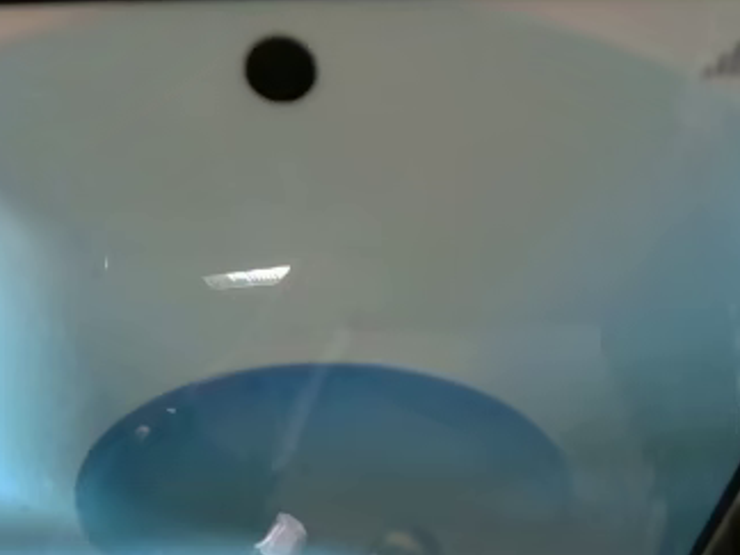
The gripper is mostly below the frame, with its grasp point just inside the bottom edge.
**Question:** Which way, up or down in its own camera frame, should the end effector shift to point directly at the phone seen at (282, 240)? Use a full sentence.
**Answer:** The gripper, to aim squarely at the phone seen at (282, 240), must move in the image up.

**Question:** lateral offset of the phone seen at (282, 240) from the gripper fingers? Use a full sentence.
**Answer:** Laterally, the phone seen at (282, 240) lies away from the gripper tips by 0.6 cm to the left.

